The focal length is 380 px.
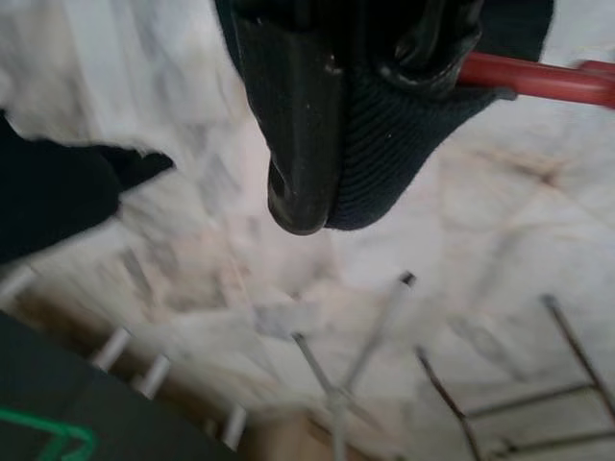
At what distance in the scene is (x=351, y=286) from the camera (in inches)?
43.86

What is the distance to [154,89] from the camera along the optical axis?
2.885 feet

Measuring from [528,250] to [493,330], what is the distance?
0.988ft

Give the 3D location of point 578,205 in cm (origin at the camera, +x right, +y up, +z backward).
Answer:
(61.3, 7.5, -85.7)

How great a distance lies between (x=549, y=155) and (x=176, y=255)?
1021 millimetres

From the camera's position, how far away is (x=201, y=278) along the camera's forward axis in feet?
4.003

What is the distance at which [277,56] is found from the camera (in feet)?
0.226

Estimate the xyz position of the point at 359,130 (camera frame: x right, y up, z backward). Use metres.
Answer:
(0.009, 0.019, -0.068)

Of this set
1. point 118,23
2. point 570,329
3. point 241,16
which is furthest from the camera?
point 570,329

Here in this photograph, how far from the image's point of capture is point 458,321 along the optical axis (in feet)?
3.664

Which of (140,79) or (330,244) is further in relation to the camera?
(330,244)

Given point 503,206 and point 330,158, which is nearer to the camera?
point 330,158

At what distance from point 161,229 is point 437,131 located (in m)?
1.151

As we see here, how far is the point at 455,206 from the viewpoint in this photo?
0.905 meters

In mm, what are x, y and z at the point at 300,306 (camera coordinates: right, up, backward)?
(-21, -215, -1206)

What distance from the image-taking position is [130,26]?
81.2 centimetres

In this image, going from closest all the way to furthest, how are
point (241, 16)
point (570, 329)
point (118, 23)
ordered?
point (241, 16) < point (118, 23) < point (570, 329)

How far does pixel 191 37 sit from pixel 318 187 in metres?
0.873

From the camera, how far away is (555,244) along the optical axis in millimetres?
917

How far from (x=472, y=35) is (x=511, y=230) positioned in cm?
96.1

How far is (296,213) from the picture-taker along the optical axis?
8.0cm

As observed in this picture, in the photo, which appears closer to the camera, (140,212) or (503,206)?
(503,206)

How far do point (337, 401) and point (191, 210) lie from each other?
63.0 cm
